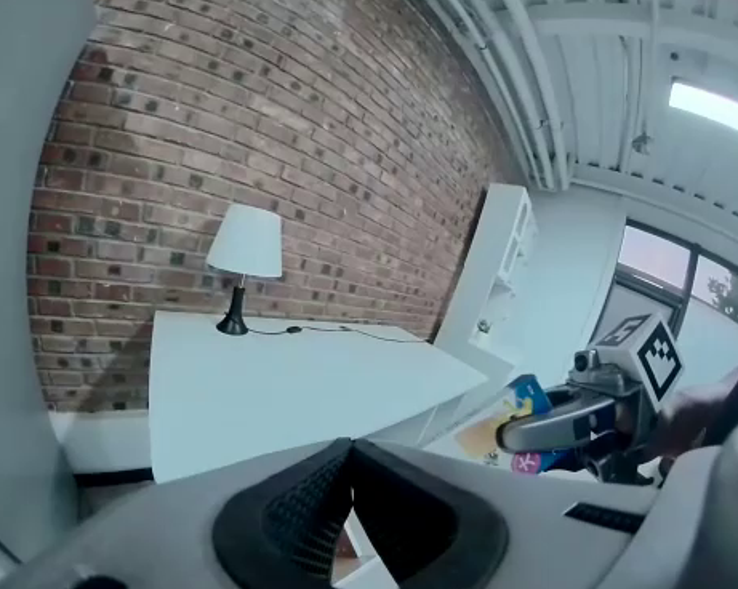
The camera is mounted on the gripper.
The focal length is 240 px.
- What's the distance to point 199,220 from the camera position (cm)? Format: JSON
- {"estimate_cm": 63.2}
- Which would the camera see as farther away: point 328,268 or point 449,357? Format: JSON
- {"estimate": "point 449,357"}
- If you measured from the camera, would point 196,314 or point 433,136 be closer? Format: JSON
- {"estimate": "point 196,314"}
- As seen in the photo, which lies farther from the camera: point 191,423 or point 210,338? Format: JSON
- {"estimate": "point 210,338"}
